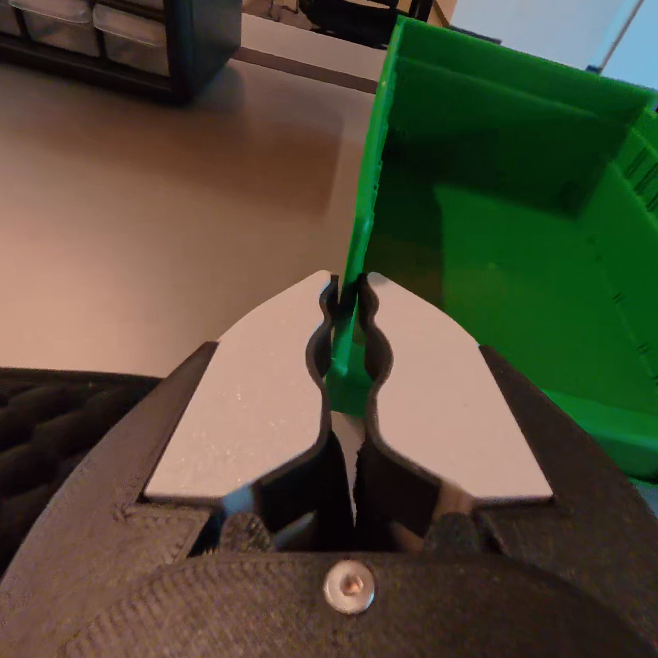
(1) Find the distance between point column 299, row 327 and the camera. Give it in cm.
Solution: 10.1cm
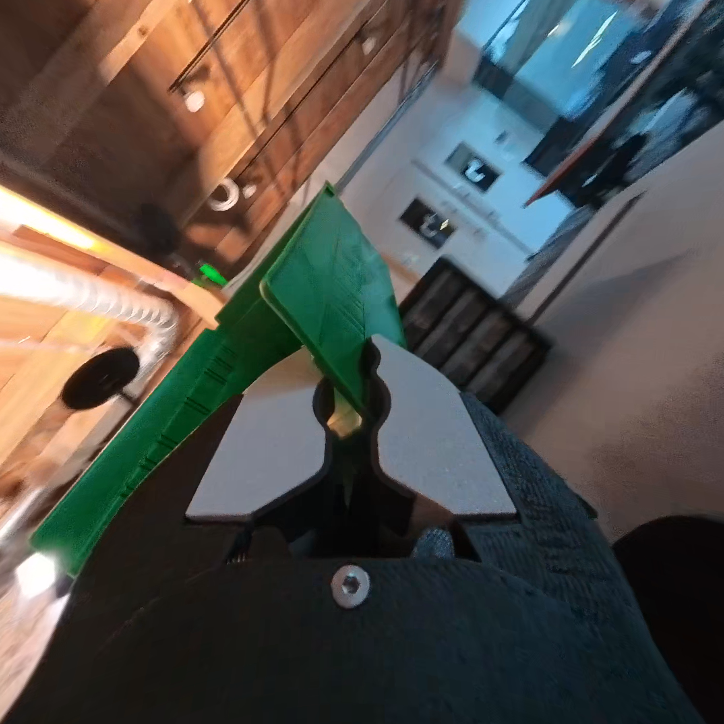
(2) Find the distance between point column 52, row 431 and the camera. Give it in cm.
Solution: 336.1cm
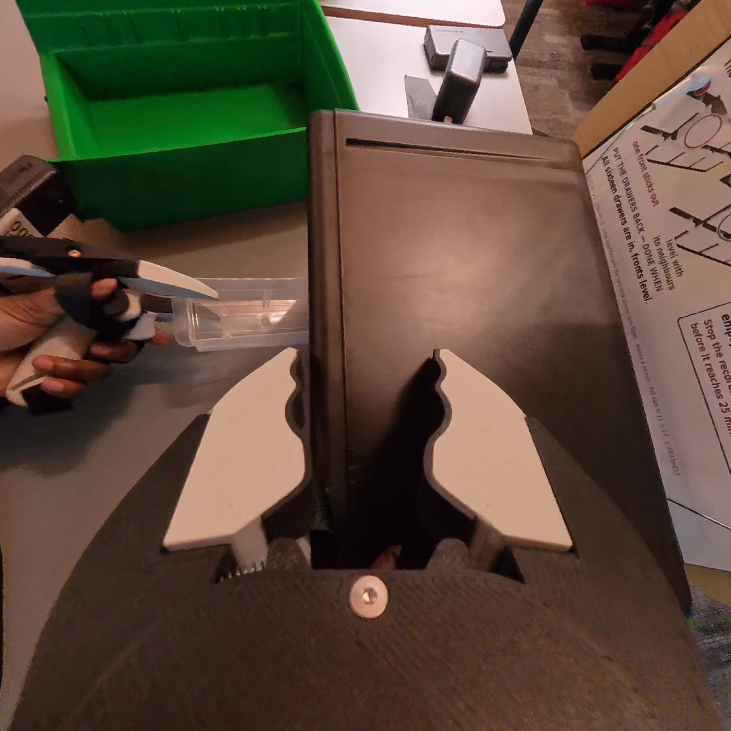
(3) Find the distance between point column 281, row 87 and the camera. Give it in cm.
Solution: 45.3cm
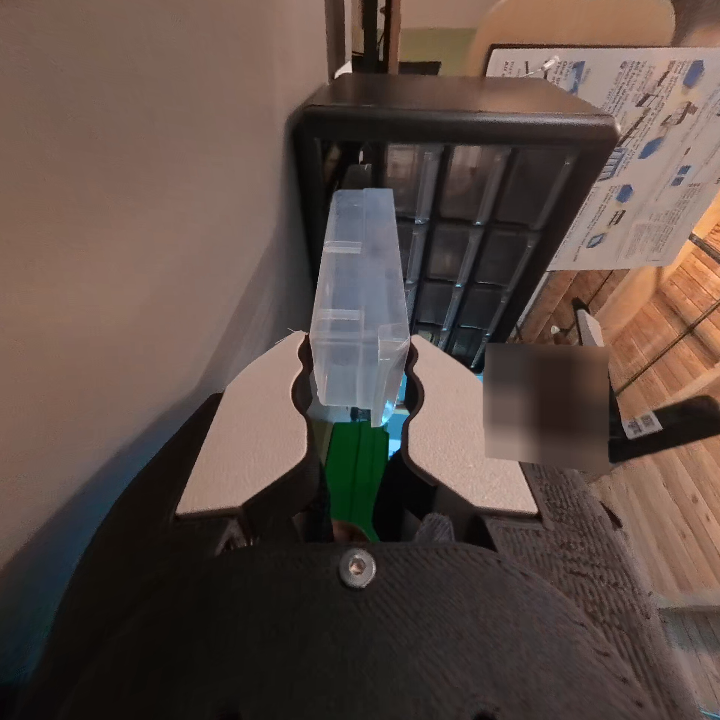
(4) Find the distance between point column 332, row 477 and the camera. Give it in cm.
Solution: 47.4cm
